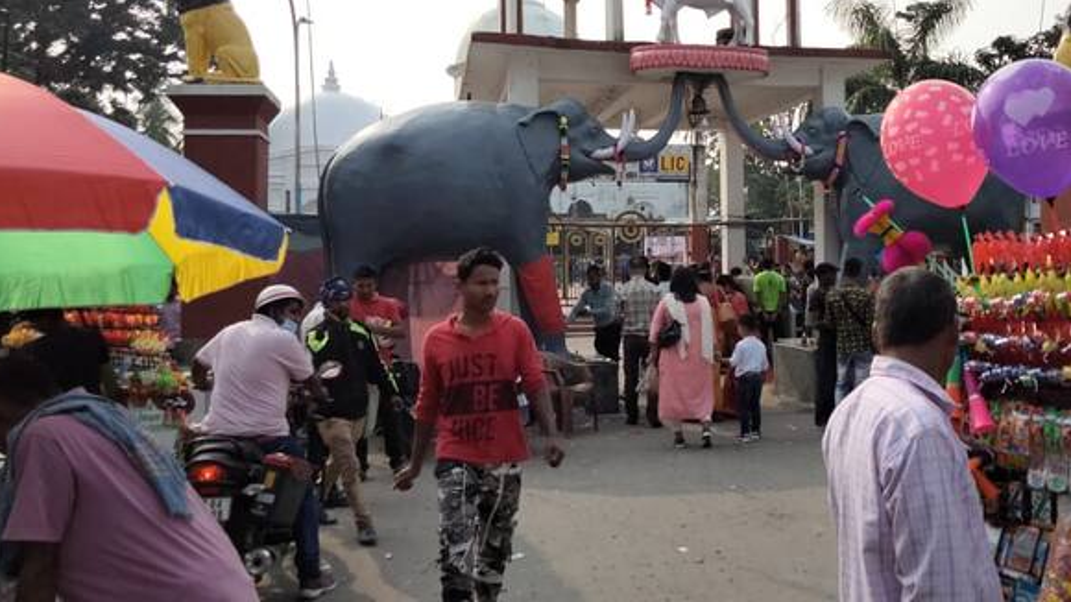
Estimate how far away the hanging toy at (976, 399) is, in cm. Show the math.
Opposite edges: (965, 366), (987, 433)
Actual size ~ 25.3 cm
Size in the image = sqrt((987 - 965)**2 + (433 - 366)**2) = 71 px
Focal length ~ 1060 px
Distance from the camera = focal length * actual size / size in the image = 1060 * 25.3 / 71 = 377.7 cm
